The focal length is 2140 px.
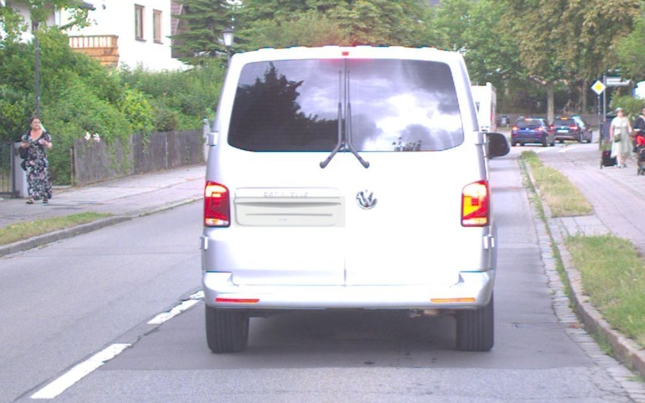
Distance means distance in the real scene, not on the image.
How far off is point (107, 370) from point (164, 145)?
41.2m

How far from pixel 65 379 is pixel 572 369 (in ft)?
9.97

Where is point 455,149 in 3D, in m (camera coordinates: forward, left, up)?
(12.77, -0.79, 0.31)

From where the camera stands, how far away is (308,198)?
501 inches

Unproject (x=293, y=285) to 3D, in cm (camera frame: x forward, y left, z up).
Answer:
(1278, 17, -50)

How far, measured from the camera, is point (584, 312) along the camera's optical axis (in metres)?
17.0

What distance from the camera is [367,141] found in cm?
1274

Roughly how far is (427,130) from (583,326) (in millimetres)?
3799

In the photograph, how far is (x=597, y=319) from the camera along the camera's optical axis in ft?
53.4

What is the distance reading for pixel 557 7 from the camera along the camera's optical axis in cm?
6441

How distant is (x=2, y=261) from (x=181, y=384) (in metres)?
11.7

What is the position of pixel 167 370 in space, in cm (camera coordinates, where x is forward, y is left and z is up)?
(1297, 94, -102)

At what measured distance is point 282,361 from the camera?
13.2m

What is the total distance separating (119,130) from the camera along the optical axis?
1906 inches

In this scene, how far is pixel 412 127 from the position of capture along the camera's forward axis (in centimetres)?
1272

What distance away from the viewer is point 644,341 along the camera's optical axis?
1345cm

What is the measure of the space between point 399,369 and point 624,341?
2081 millimetres

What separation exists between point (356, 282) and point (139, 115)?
126 ft
